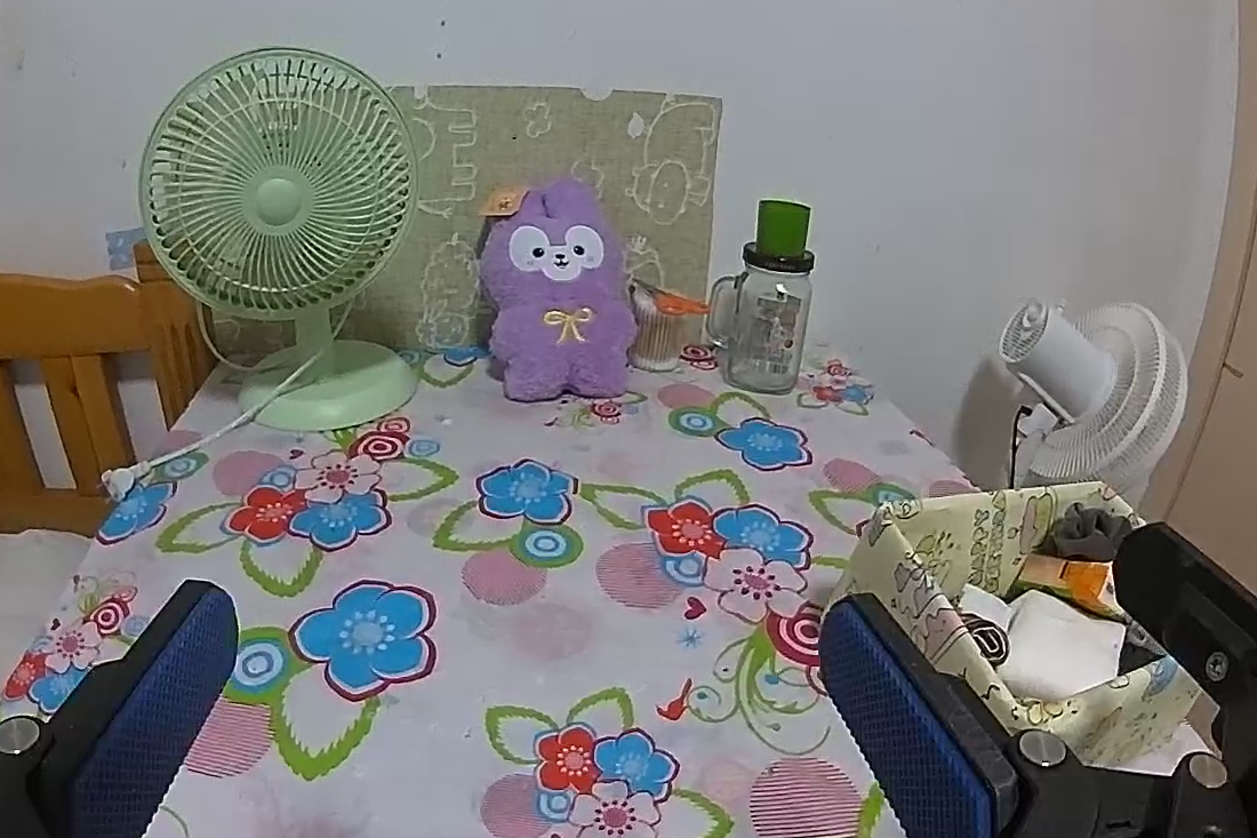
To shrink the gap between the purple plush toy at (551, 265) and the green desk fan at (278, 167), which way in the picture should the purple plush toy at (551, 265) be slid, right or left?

left

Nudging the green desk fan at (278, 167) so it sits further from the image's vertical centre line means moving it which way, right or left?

left

